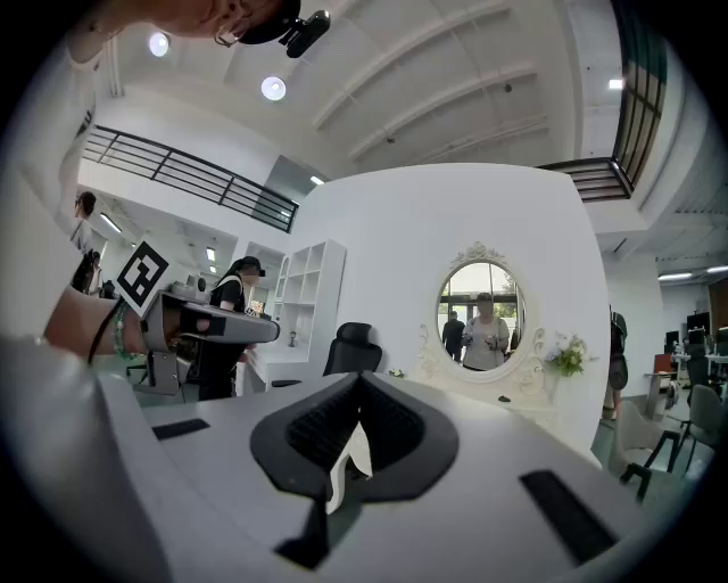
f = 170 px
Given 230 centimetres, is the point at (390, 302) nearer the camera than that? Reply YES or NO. YES
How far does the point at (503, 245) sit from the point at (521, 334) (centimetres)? 46.8 centimetres
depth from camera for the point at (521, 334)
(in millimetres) 641 millimetres
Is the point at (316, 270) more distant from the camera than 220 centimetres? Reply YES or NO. NO
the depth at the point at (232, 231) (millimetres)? 2619 millimetres
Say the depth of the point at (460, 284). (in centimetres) 90.1 centimetres
